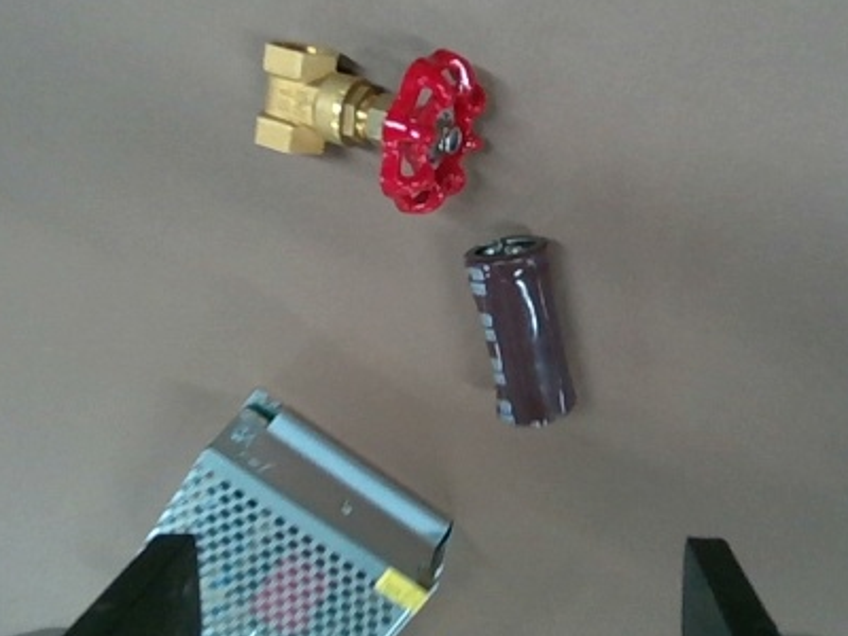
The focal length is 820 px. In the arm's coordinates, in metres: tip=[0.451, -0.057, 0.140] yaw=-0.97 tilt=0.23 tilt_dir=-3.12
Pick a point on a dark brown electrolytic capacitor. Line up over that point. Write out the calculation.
Dark brown electrolytic capacitor: pixel (518, 329)
Spot straight below the gripper: (507, 351)
Offset right in the picture ~ 0.004 m
Offset up in the picture ~ 0.008 m
Picture right, in the arm's axes = (cos(yaw), sin(yaw)) = (cos(-0.97), sin(-0.97)) = (0.565, -0.825)
Picture up, in the arm's axes = (-sin(yaw), cos(yaw)) = (0.825, 0.565)
Move = offset right * picture right + offset up * picture up = 0.004 * (0.565, -0.825) + 0.008 * (0.825, 0.565) = (0.009, 0.001) m
New position = tip + move = (0.451, -0.057) + (0.009, 0.001) = (0.460, -0.056) m
Length of the move = sqrt(0.009**2 + 0.001**2) = 0.009 m
Lined up to begin with (within 0.02 m)? 0.009 < 0.02, so yes
